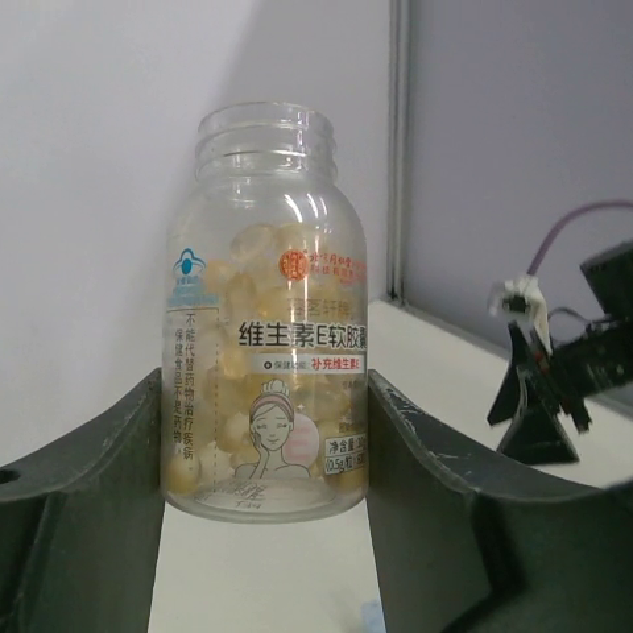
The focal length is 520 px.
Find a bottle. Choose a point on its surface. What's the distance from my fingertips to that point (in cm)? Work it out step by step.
Where the fingertips would meet: at (269, 382), depth ≈ 14.9 cm
Bottle: at (264, 445), depth ≈ 10.4 cm
Forward = object depth - fingertip depth = 10.4 - 14.9 = -4.5 cm
Right of the fingertips ≈ -0.1 cm
Down from the fingertips ≈ 0.8 cm
Distance = √(forward² + right² + down²) = √((-4.5)² + (-0.1)² + 0.8²) = 4.6 cm
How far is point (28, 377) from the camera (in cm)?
66.1
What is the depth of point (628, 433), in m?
0.749
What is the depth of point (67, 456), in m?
0.086
